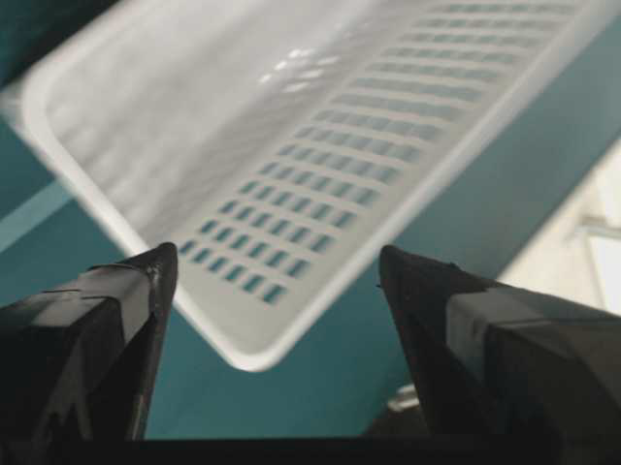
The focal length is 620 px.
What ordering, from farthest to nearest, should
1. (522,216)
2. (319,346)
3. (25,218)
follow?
1. (522,216)
2. (319,346)
3. (25,218)

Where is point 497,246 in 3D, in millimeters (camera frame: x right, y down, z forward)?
(171, 16, 534)

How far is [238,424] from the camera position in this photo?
1.328 ft

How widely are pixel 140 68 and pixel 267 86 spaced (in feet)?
0.258

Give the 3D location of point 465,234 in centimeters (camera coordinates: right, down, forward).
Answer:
(13.6, 0.5, 50.6)

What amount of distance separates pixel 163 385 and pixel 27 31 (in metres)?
0.208

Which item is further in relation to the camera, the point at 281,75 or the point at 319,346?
the point at 319,346

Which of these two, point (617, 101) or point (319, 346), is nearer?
point (319, 346)

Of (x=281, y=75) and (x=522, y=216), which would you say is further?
(x=522, y=216)

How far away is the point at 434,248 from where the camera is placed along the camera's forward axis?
0.484 m

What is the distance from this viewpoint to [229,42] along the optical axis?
34.5 cm

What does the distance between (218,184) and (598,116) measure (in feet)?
1.367

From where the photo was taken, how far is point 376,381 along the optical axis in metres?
0.476

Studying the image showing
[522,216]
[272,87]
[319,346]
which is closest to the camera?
[272,87]

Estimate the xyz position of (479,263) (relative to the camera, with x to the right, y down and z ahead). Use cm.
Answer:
(15.3, 3.0, 52.4)

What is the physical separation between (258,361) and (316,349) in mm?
189

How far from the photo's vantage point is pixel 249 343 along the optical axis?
256mm

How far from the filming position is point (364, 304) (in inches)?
17.86

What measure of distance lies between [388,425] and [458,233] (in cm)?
16.4

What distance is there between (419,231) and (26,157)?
28.5 cm

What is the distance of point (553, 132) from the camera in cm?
54.7

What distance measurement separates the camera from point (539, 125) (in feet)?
1.748

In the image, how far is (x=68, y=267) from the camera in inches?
12.75
